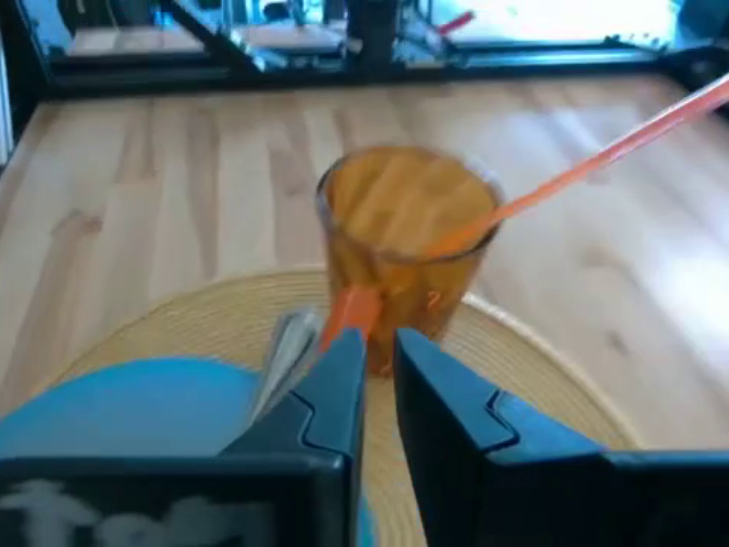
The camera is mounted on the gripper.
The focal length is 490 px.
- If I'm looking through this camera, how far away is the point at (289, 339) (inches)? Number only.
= 8.8
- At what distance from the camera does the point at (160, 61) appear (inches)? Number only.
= 20.5
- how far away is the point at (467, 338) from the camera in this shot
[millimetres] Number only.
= 317
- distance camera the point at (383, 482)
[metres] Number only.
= 0.253
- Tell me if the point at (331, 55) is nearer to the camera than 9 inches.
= Nope.
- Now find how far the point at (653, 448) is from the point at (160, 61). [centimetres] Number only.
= 55.3
